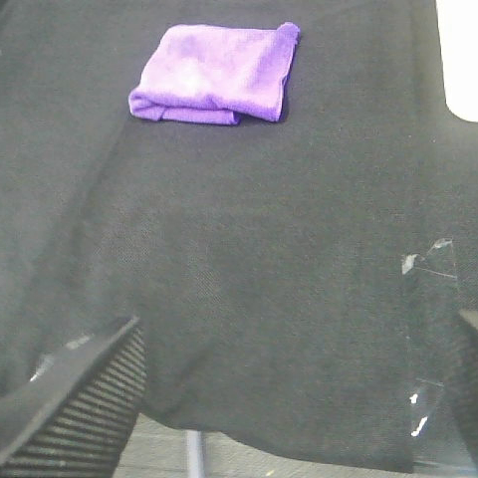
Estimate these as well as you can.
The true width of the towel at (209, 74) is 17 cm.
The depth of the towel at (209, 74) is 58 cm.
